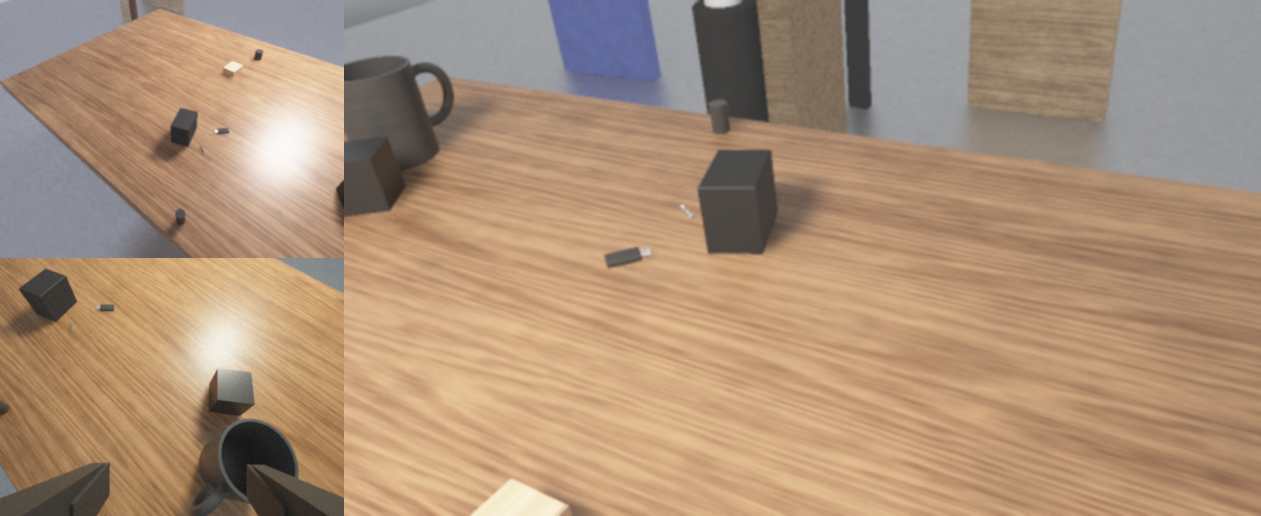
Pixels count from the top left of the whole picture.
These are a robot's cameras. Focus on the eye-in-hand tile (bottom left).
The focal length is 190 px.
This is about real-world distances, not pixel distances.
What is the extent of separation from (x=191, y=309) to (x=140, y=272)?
0.507ft

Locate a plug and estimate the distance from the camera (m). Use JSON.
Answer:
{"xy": [106, 308], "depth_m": 0.350}

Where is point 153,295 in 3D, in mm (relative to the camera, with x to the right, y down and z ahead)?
(-38, -191, 384)

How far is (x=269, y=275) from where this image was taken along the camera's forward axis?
0.447m

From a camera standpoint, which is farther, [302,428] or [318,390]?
[318,390]

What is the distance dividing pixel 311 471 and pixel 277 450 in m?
0.109

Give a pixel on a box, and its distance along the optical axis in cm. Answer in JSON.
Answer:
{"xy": [49, 294], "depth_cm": 29.8}

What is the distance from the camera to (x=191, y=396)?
0.945ft

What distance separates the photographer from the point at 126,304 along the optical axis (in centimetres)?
36.6

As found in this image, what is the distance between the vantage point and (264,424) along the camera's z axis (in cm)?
18.4

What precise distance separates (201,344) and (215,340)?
29 mm

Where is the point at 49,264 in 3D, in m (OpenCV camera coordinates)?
(-0.268, -0.267, 0.403)

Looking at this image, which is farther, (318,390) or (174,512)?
(318,390)

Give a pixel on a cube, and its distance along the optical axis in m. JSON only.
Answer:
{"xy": [230, 392], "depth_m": 0.242}

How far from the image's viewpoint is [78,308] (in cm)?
35.3

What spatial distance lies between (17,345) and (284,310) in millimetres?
507

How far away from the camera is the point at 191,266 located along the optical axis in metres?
0.439

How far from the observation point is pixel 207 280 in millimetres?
419

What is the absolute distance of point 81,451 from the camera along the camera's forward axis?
0.244 m

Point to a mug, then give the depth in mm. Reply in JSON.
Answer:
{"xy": [235, 457], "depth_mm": 249}

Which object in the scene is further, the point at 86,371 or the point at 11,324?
the point at 11,324
